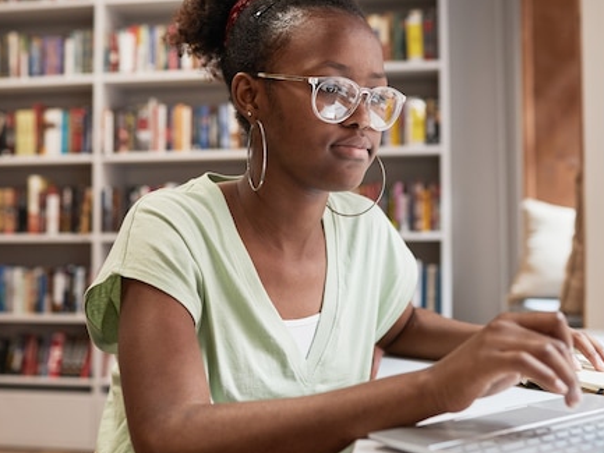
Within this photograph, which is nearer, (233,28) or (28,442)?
(233,28)

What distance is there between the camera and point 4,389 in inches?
162

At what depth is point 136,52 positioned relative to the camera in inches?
157

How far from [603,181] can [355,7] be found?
5.36ft

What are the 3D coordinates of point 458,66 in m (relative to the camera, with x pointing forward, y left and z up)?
(4.06, -0.78, 0.80)

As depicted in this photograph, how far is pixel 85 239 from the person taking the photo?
3.95 meters

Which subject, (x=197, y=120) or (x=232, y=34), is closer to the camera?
(x=232, y=34)

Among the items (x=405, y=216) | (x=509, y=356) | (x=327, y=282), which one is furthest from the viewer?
(x=405, y=216)

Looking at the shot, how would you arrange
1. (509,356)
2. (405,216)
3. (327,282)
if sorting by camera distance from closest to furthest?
(509,356) → (327,282) → (405,216)

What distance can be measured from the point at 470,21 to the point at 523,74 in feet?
1.43

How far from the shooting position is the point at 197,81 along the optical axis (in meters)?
4.01

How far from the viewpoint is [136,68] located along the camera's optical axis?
3990 mm

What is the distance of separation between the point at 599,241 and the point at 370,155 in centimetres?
171

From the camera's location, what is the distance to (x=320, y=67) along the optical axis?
3.56ft

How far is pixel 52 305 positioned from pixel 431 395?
3550mm

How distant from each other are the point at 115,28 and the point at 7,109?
779mm

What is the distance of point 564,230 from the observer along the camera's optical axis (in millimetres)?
3301

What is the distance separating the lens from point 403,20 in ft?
12.7

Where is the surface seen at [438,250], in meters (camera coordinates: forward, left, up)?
(4.02, -0.67, -0.12)

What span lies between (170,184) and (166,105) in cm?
42

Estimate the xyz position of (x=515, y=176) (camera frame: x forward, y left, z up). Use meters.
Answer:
(3.90, -1.02, 0.24)

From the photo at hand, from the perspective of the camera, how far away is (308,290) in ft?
3.75
